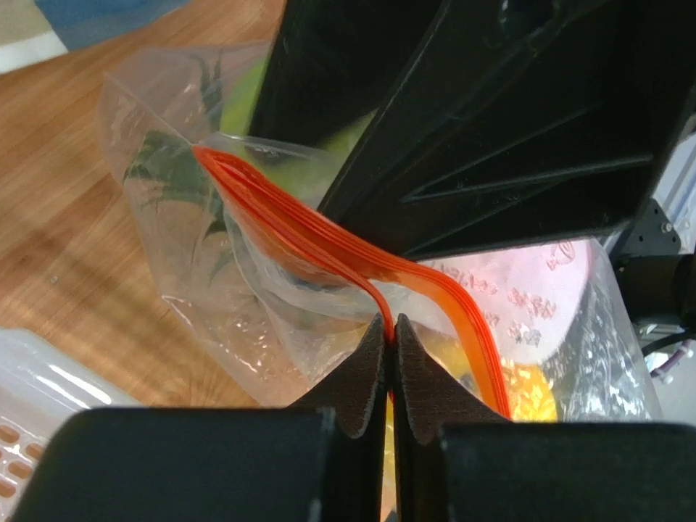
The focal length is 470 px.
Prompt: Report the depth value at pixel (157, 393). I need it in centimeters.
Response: About 26.8 centimeters.

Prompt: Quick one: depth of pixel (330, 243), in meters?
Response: 0.109 meters from the camera.

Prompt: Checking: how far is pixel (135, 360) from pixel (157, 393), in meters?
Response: approx 0.022 meters

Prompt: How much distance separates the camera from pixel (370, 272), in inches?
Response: Somewhere near 4.7 inches.

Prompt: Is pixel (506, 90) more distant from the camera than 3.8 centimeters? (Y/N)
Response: Y.

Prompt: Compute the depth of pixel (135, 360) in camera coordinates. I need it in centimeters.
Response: Roughly 26.5 centimeters from the viewpoint.

